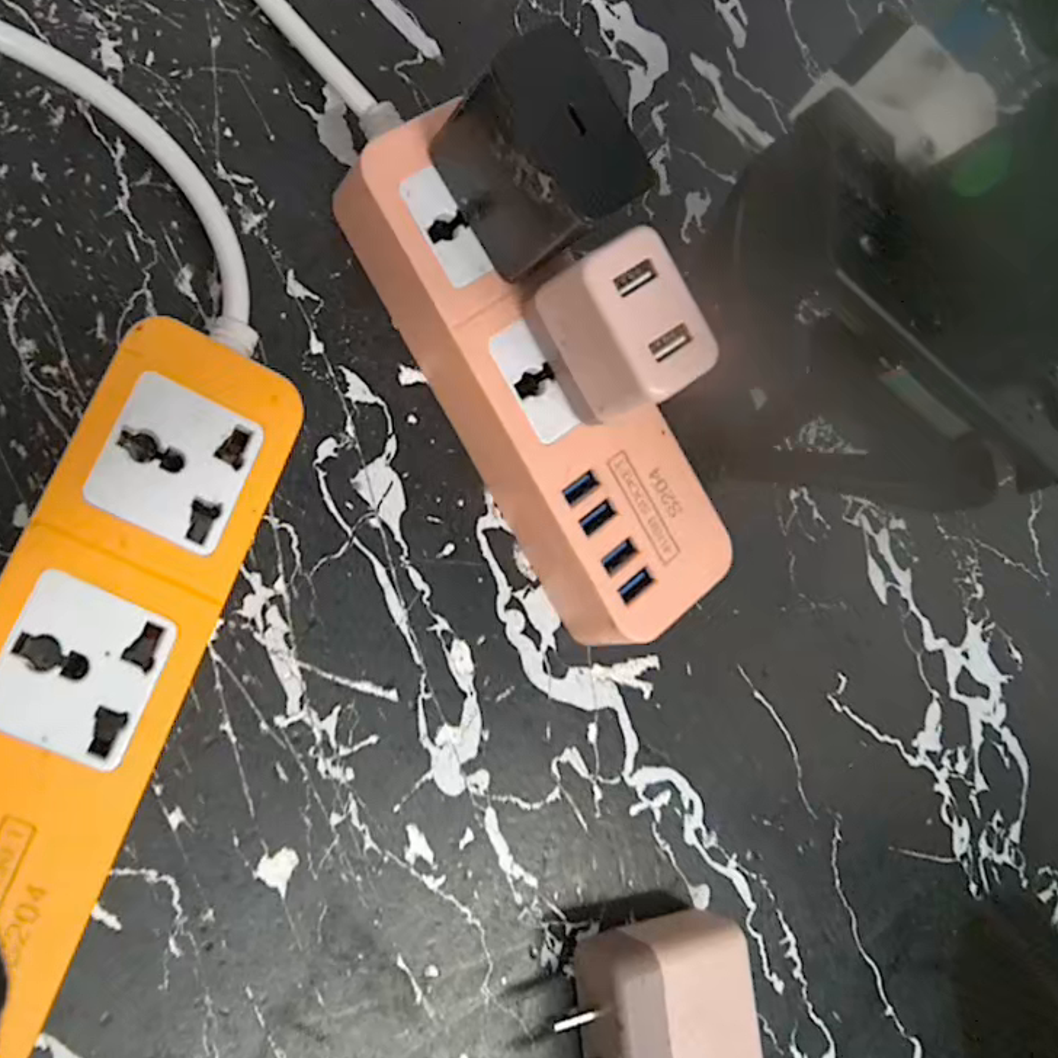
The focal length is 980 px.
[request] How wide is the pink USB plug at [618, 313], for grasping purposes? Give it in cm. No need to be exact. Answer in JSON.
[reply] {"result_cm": 4}
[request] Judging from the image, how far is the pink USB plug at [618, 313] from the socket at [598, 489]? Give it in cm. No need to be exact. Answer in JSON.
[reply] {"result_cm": 6}
